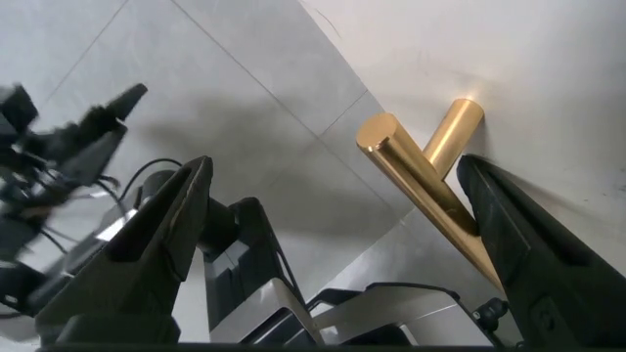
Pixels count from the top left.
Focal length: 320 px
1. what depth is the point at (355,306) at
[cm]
81.8
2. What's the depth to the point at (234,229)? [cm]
75.7
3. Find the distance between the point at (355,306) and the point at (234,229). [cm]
36.4
